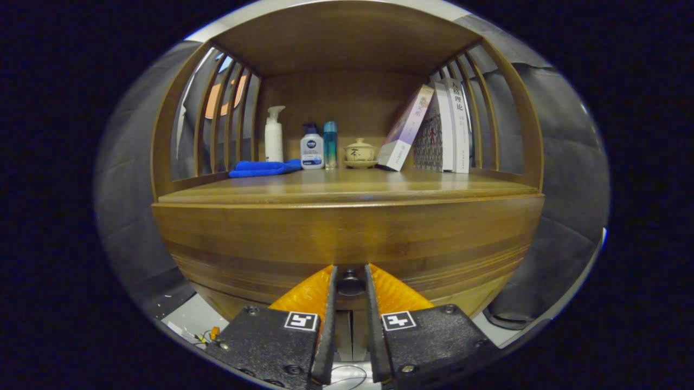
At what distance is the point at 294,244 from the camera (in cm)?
13.0

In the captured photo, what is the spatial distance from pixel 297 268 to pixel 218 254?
0.09 meters

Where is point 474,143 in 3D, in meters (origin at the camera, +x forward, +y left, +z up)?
(0.278, -0.253, 0.131)

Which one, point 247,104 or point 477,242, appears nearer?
point 477,242

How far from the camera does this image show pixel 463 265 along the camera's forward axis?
0.14m

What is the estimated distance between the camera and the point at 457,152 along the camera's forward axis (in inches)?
11.81

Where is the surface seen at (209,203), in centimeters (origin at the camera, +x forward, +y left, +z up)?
(12.3, 13.5, -0.6)

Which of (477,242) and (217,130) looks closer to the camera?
(477,242)

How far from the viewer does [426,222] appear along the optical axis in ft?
0.42

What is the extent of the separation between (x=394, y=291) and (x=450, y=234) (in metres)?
0.08

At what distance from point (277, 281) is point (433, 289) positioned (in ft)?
0.53

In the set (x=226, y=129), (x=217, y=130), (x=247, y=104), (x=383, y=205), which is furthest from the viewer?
(x=247, y=104)

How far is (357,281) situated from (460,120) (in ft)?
1.25

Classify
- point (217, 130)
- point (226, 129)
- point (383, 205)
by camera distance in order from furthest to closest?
point (226, 129), point (217, 130), point (383, 205)

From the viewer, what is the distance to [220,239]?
0.13 m

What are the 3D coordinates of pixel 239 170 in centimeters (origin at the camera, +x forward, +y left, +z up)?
(31.0, 23.8, 6.8)

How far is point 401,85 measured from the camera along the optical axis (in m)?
0.40

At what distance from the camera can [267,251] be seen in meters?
0.13

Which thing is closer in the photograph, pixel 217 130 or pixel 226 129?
pixel 217 130

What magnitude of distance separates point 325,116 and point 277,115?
134 mm

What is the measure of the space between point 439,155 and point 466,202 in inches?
9.46

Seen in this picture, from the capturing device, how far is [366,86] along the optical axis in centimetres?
40.1

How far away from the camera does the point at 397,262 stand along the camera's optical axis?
0.449ft
